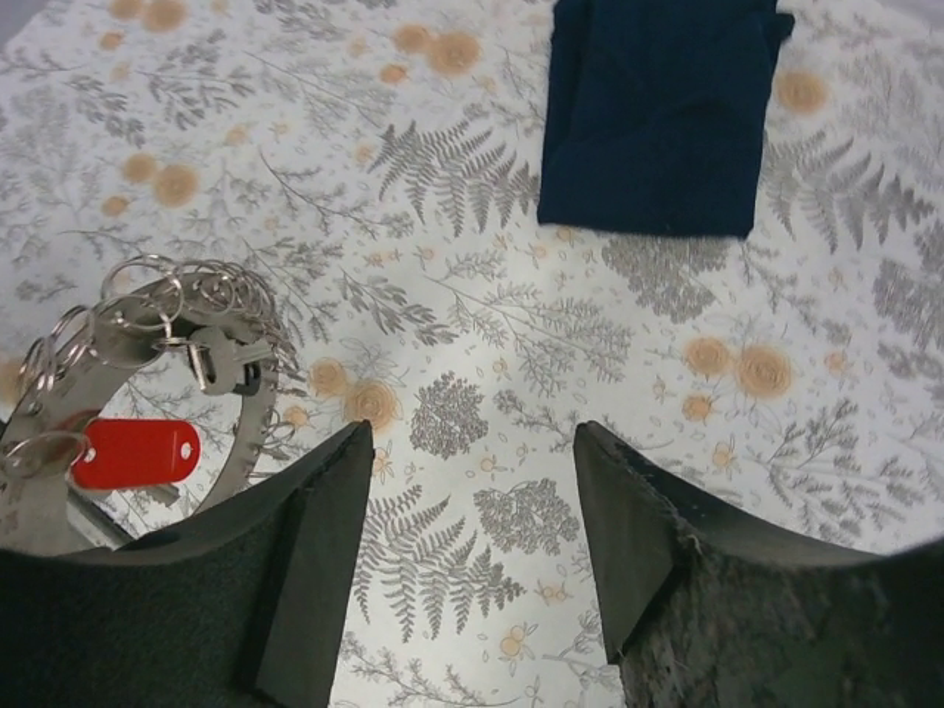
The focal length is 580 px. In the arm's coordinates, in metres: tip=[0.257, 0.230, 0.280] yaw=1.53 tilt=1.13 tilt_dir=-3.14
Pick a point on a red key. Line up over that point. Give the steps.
Red key: at (133, 453)
Spot straight below the gripper: (512, 483)
Gap right in the picture ≈ -0.119 m
Gap up in the picture ≈ -0.001 m
Picture right, in the arm's axes = (cos(yaw), sin(yaw)) = (cos(1.53), sin(1.53)) = (0.041, 0.999)
Picture up, in the arm's axes = (-sin(yaw), cos(yaw)) = (-0.999, 0.041)
Move = gap right · picture right + gap up · picture up = -0.119 · (0.041, 0.999) + (-0.001) · (-0.999, 0.041) = (-0.004, -0.119) m
Target = tip + move = (0.257, 0.230) + (-0.004, -0.119) = (0.253, 0.111) m
Distance to move = √((-0.004)² + (-0.119)²) = 0.119 m
Lined up before moving (within 0.02 m)? 0.119 ≥ 0.02, so no
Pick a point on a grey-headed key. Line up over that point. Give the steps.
Grey-headed key: at (217, 357)
Spot straight below the gripper: (512, 483)
Gap right in the picture ≈ -0.098 m
Gap up in the picture ≈ 0.034 m
Picture right, in the arm's axes = (cos(yaw), sin(yaw)) = (cos(1.53), sin(1.53)) = (0.041, 0.999)
Picture up, in the arm's axes = (-sin(yaw), cos(yaw)) = (-0.999, 0.041)
Move = gap right · picture right + gap up · picture up = -0.098 · (0.041, 0.999) + 0.034 · (-0.999, 0.041) = (-0.038, -0.097) m
Target = tip + move = (0.257, 0.230) + (-0.038, -0.097) = (0.219, 0.133) m
Distance to move = √((-0.038)² + (-0.097)²) = 0.104 m
Lined up before moving (within 0.02 m)? 0.104 ≥ 0.02, so no
